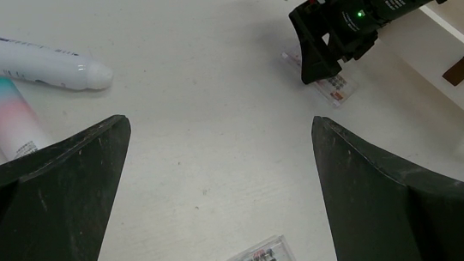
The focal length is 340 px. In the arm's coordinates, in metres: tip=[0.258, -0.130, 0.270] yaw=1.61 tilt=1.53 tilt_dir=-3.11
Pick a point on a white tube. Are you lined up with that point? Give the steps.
White tube: pixel (6, 57)
Where the gripper would land if it went straight down: (168, 244)
Error right in the picture ≈ -0.212 m
Error up in the picture ≈ 0.178 m
Picture right, in the arm's axes = (cos(yaw), sin(yaw)) = (cos(1.61), sin(1.61)) = (-0.039, 0.999)
Picture up, in the arm's axes = (-sin(yaw), cos(yaw)) = (-0.999, -0.039)
Move = error right × picture right + error up × picture up = -0.212 × (-0.039, 0.999) + 0.178 × (-0.999, -0.039) = (-0.170, -0.219) m
New position = tip + move = (0.258, -0.130) + (-0.170, -0.219) = (0.088, -0.349) m
Distance to move = √((-0.170)² + (-0.219)²) = 0.277 m
Lined up (within 0.02 m)? 0.277 ≥ 0.02, so no
